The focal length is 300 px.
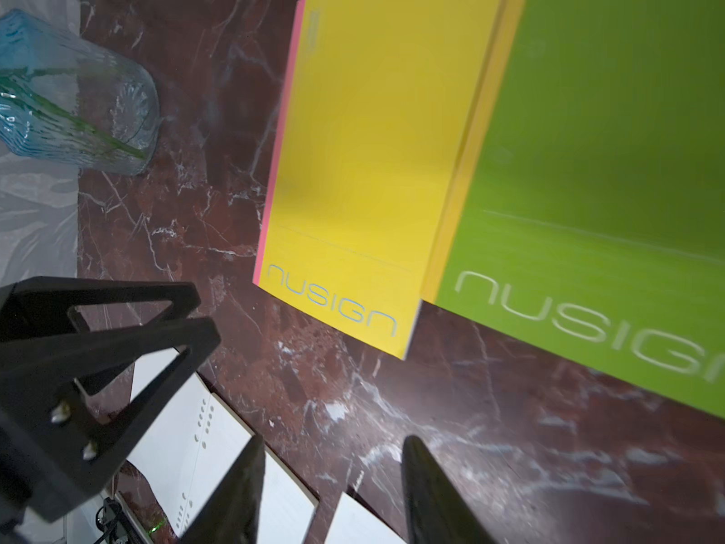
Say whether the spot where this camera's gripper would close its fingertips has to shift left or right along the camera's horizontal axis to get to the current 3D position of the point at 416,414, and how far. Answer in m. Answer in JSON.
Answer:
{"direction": "right", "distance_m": 0.044}

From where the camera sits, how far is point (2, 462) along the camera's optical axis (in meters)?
0.092

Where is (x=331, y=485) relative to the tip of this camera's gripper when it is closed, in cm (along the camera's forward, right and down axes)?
(15.1, -1.7, 11.1)

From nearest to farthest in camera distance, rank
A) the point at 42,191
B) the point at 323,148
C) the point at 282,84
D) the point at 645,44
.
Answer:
the point at 645,44 < the point at 323,148 < the point at 282,84 < the point at 42,191

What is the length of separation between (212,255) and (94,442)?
20.9 cm

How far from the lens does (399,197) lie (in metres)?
0.200

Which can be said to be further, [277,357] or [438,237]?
[277,357]

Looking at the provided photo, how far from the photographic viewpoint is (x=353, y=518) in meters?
0.235

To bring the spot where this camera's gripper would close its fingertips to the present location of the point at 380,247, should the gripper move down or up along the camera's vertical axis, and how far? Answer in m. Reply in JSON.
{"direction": "up", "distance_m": 0.066}

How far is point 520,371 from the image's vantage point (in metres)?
0.179

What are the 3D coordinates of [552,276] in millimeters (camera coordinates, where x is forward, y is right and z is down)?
(160, 92, 2)

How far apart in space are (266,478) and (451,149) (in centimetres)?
29.8

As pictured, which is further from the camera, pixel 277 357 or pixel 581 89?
pixel 277 357

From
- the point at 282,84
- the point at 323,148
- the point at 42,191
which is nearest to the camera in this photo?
the point at 323,148

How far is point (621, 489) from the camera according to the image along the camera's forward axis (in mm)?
162

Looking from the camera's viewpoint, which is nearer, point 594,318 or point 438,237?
point 594,318

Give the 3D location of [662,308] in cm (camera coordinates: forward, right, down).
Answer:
(14.3, 12.6, 1.4)

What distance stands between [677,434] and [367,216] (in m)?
0.182

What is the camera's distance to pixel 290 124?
0.781 feet

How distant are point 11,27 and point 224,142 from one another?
0.649ft

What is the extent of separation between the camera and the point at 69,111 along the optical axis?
27.0cm

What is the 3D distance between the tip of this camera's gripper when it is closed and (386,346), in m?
0.119

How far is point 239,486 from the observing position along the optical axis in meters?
0.069

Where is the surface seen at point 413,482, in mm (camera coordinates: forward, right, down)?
(82, 13, 52)

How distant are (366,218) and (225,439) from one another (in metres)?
0.259

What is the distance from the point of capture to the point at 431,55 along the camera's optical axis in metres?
0.185

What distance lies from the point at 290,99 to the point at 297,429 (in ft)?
0.837
